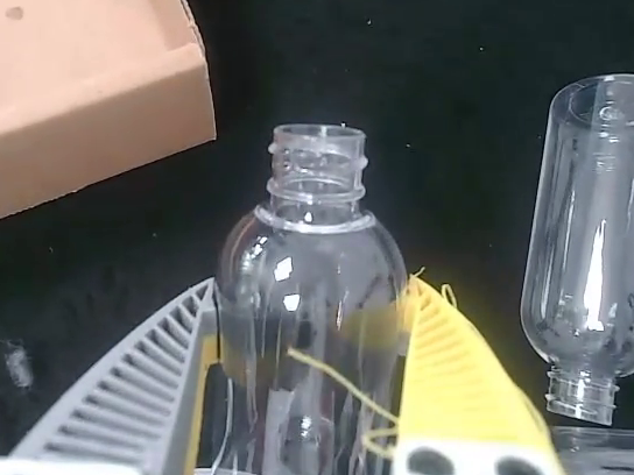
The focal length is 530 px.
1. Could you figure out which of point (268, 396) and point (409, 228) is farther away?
point (409, 228)
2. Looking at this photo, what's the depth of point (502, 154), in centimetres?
roughly 26.2 cm
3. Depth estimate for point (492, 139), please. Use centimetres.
roughly 26.6 cm
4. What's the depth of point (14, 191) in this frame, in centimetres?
roughly 21.8 cm
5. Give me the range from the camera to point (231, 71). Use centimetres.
roughly 28.0 cm
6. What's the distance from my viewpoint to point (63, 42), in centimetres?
roughly 27.0 cm
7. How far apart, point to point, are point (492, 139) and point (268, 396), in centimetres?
roughly 20.0 cm
